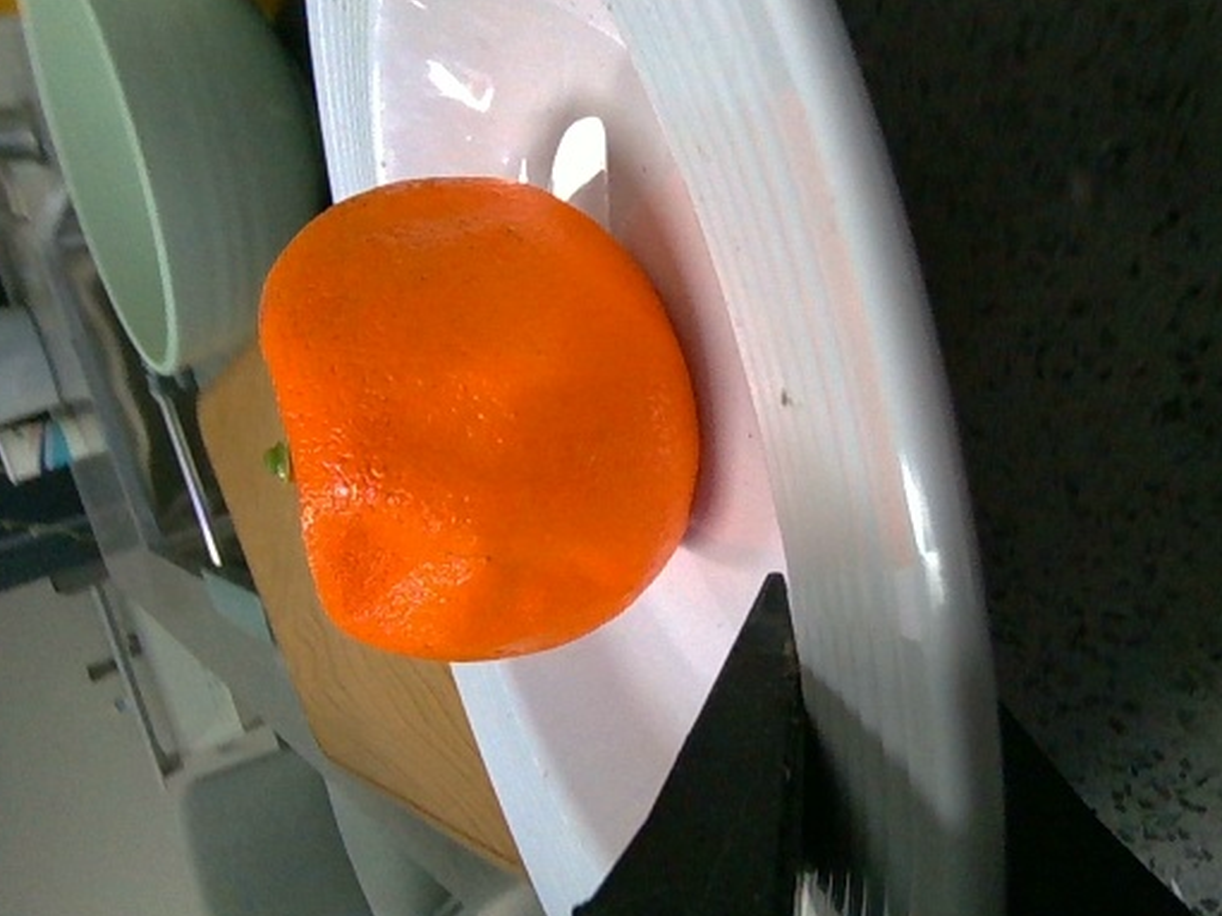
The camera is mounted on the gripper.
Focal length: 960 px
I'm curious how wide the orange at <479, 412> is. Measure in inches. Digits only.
2.2
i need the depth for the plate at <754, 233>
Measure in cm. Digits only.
6.9
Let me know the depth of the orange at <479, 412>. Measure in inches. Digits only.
4.9
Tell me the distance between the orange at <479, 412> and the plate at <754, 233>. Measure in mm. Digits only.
68
